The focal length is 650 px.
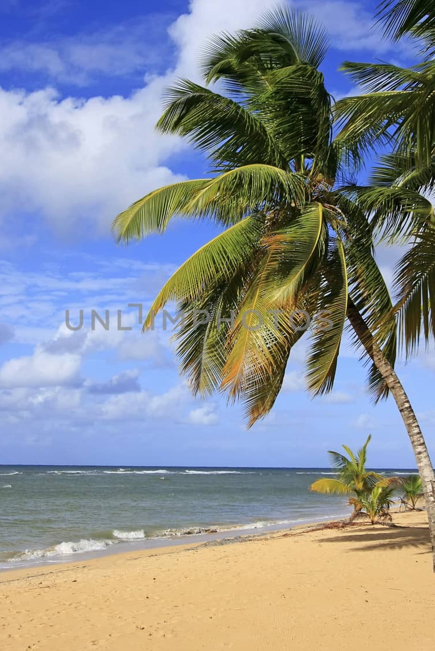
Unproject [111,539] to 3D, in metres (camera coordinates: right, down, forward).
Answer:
(-3.08, 6.26, 18.89)

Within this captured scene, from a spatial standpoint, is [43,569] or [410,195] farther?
[43,569]

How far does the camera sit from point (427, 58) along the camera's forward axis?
4.84 metres

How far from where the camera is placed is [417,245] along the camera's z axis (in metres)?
4.28

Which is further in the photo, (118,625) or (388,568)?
(388,568)

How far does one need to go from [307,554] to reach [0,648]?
626cm

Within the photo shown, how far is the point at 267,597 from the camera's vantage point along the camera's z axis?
763 cm

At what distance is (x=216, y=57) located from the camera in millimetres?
9600

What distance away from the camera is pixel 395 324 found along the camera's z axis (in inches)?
179

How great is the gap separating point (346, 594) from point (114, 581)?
3.52 metres

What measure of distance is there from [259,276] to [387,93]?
451cm

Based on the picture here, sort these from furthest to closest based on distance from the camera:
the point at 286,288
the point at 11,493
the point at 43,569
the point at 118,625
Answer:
the point at 11,493 → the point at 43,569 → the point at 286,288 → the point at 118,625

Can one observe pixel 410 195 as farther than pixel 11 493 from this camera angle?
No

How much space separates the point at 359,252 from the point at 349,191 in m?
0.90

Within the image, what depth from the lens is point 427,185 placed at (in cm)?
873

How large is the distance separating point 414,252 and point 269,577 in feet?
20.2

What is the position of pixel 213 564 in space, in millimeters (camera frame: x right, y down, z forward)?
(-65, 3929, 10682)

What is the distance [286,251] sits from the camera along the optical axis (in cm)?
825

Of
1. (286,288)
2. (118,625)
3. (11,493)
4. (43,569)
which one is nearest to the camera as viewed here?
(118,625)

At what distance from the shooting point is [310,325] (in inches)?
356

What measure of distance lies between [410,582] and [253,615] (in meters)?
2.38

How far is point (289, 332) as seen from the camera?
8.57 meters

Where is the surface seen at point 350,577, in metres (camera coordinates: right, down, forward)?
(1.74, 3.30, 8.58)
